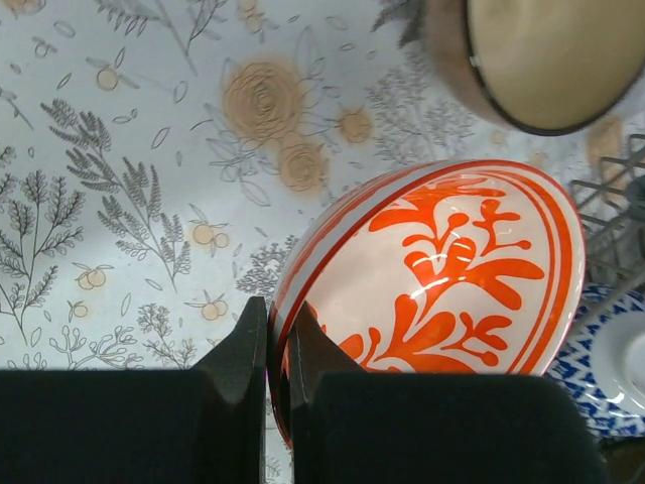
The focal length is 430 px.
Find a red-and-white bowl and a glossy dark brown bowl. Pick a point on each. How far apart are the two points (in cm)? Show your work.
Red-and-white bowl: at (432, 269), depth ≈ 17.3 cm
Glossy dark brown bowl: at (542, 59), depth ≈ 23.1 cm
Gap in the image plane ≈ 13.5 cm
Depth gap = 23.1 - 17.3 = 5.8 cm
Straight-line distance = √(gap in the image plane² + depth gap²) = √(13.5² + 5.8²) = 14.7 cm
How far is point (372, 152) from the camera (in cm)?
25.9
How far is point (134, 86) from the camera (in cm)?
20.5
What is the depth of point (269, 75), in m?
0.225
